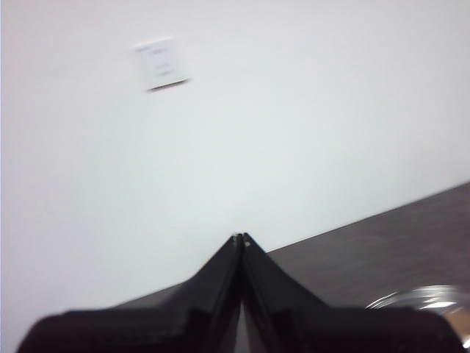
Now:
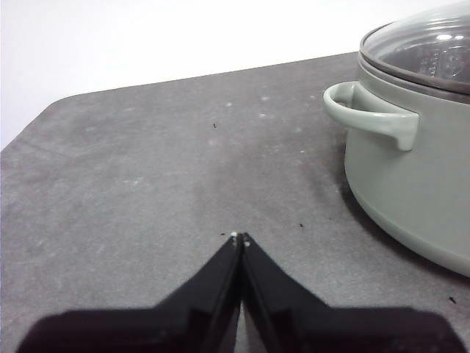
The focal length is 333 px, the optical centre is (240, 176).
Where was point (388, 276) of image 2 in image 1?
out of view
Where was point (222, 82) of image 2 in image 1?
hidden
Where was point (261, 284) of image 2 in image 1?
on the gripper
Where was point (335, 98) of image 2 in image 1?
out of view
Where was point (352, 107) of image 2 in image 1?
out of view
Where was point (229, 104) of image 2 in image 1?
hidden
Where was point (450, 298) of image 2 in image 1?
out of view
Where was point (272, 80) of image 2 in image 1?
hidden
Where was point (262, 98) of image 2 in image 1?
hidden
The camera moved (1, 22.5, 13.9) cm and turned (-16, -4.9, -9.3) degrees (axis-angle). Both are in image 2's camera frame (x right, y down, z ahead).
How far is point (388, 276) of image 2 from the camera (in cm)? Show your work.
Same point in image 1: out of view, so can't triangulate
Depth ≈ 25.2 cm
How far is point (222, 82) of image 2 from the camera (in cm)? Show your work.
Same point in image 1: hidden, so can't triangulate
Depth ≈ 68.6 cm
